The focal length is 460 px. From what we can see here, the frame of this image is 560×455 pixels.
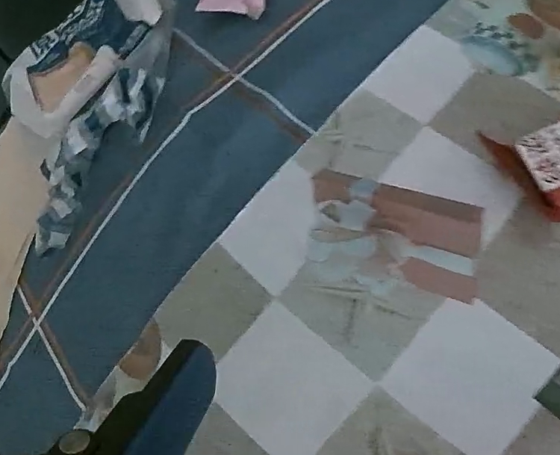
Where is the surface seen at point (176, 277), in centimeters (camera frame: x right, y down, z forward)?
(-6.0, 2.8, 25.9)

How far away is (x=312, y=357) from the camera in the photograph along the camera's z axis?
0.218m

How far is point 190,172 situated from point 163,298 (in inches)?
3.06

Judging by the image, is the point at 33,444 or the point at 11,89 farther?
the point at 11,89

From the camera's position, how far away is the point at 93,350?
26.3 cm

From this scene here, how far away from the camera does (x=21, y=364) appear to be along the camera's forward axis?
28.2 centimetres

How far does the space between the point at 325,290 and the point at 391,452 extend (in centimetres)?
8.6

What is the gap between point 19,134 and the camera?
35.4 cm

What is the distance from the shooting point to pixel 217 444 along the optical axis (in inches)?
8.60

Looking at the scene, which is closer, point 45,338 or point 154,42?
point 45,338

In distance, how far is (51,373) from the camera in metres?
0.269

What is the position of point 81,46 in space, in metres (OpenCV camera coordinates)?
(-0.167, -0.138, 0.325)

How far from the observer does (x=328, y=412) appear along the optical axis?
0.206 m

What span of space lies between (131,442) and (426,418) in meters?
0.156

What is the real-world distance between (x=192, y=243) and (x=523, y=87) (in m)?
0.212

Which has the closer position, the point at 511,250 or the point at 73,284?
the point at 511,250

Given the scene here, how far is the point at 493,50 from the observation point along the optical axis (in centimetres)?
24.5
